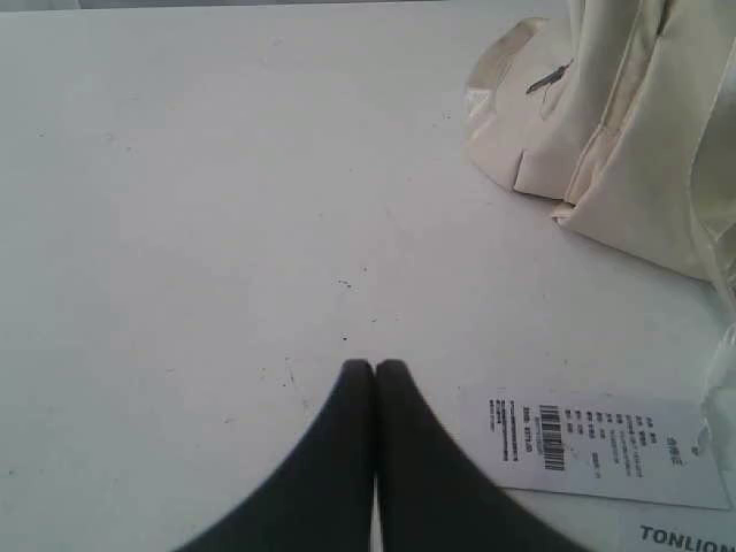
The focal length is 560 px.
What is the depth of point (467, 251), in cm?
34.0
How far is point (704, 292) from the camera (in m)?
0.307
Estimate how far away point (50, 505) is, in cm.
23.0
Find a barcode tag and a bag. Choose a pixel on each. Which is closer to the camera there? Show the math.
Barcode tag: at (579, 443), depth ≈ 24.4 cm
Bag: at (602, 112), depth ≈ 31.0 cm
Depths: 24.4 < 31.0
Answer: barcode tag
